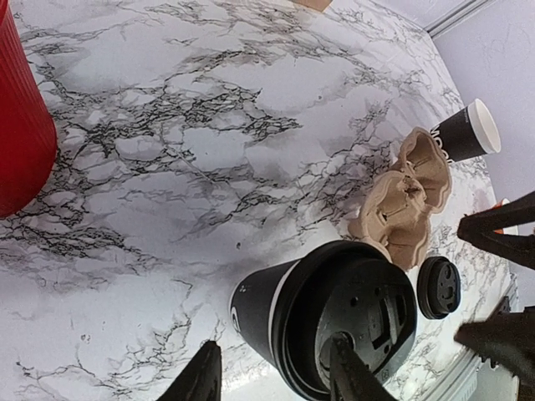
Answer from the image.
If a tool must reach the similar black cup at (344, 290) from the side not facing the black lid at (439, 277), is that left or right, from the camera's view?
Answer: Left.
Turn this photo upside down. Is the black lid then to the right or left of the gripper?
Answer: Left.
